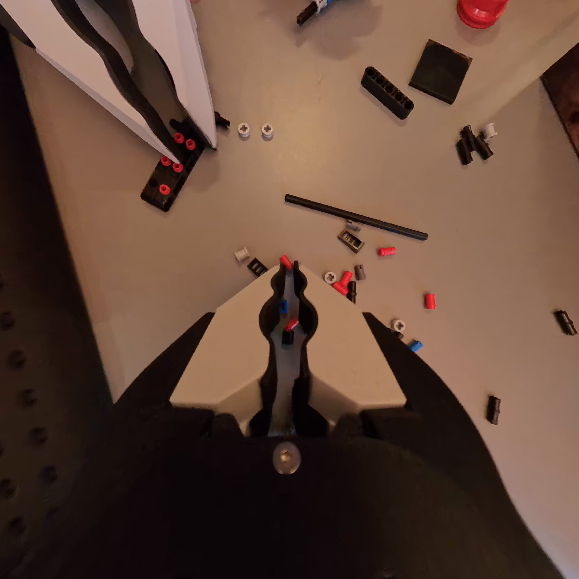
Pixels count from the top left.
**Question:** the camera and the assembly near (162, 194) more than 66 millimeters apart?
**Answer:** yep

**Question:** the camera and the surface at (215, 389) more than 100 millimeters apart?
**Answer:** nope

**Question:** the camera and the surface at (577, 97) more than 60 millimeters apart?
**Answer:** yep

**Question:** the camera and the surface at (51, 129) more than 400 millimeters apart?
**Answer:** nope

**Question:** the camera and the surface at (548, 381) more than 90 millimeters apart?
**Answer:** yep

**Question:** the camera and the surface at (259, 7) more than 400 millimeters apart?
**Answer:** nope

